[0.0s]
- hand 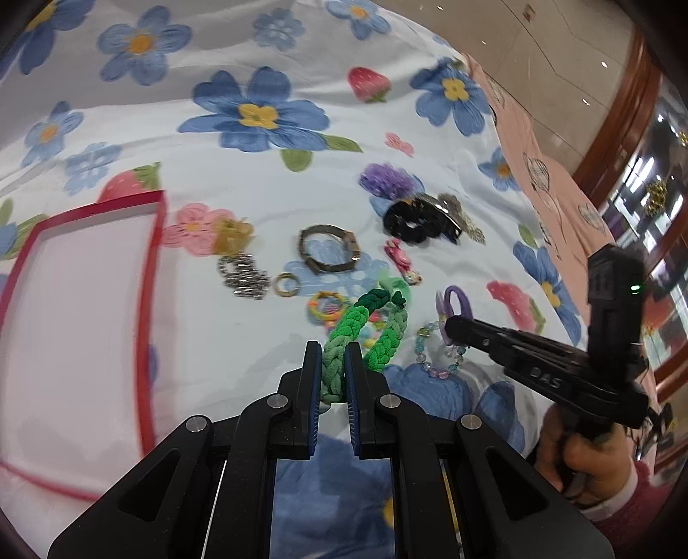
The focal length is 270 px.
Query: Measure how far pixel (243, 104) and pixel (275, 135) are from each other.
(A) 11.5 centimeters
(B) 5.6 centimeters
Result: A
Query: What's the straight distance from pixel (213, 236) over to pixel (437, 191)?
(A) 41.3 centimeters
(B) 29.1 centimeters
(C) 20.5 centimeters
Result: A
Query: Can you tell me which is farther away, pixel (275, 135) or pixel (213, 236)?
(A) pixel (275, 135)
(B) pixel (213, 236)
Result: A
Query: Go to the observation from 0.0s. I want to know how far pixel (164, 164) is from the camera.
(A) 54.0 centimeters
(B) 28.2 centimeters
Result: B
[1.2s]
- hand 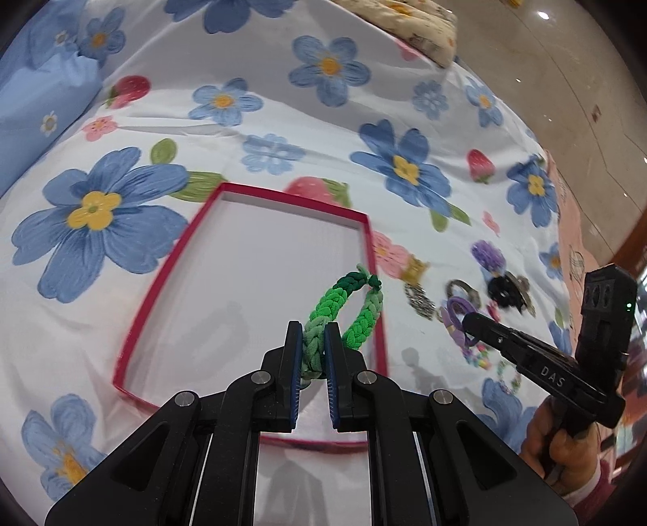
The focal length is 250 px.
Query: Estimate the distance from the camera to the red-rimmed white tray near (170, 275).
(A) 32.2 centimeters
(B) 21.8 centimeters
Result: B
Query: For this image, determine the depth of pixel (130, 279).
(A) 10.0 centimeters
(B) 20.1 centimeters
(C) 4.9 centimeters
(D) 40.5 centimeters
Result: B
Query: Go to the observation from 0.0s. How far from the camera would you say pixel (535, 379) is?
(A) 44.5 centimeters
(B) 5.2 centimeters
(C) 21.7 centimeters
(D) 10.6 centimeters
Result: D
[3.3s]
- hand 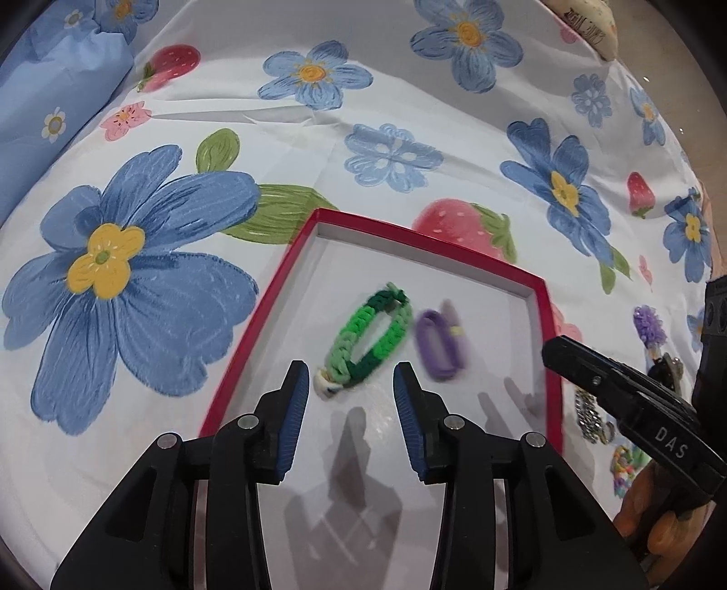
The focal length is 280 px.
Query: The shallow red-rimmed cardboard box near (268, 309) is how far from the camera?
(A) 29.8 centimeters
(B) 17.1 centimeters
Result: B
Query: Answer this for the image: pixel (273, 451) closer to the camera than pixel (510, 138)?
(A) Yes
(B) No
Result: A
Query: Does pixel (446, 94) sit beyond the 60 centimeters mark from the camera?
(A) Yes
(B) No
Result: B
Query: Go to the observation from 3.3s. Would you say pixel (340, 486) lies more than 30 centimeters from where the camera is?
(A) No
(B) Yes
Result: A
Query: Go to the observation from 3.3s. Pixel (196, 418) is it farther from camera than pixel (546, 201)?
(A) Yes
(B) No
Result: B
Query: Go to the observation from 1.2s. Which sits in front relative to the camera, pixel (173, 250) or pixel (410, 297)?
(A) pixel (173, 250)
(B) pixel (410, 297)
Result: A
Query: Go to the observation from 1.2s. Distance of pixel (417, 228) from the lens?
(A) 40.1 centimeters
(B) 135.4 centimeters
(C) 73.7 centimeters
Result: A
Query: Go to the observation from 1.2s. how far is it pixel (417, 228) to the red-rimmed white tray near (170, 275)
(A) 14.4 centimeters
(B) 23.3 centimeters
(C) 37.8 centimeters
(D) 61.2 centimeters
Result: C
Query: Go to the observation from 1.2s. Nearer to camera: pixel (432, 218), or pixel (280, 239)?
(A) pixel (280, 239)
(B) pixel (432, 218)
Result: A
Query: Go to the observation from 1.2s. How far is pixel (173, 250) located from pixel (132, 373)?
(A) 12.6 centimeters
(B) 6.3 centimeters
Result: A
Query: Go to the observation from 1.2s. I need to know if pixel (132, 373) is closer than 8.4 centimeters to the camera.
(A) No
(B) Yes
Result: A
